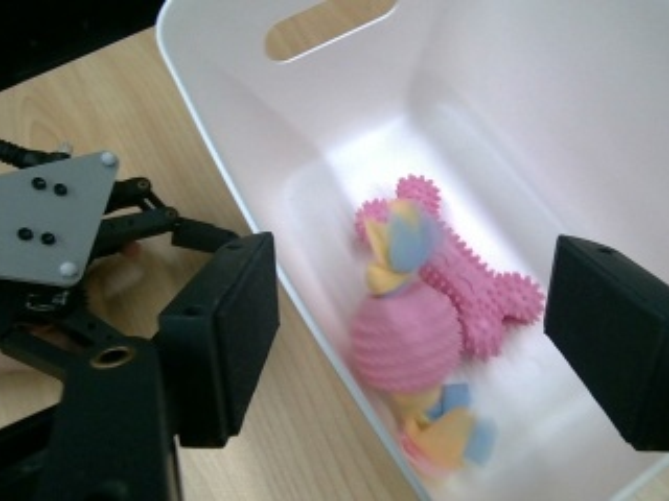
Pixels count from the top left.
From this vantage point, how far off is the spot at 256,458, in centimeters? 25.6 centimeters
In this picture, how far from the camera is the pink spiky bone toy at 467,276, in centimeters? 24.4 centimeters
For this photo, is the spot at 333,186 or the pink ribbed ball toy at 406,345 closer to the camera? The pink ribbed ball toy at 406,345
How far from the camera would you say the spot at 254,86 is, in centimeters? 25.4 centimeters
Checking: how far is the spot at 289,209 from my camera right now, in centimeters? 30.7 centimeters
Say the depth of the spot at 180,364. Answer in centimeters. 7.3 centimeters
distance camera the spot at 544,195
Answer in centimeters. 28.2 centimeters
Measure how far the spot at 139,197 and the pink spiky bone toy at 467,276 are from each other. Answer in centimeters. 18.9 centimeters
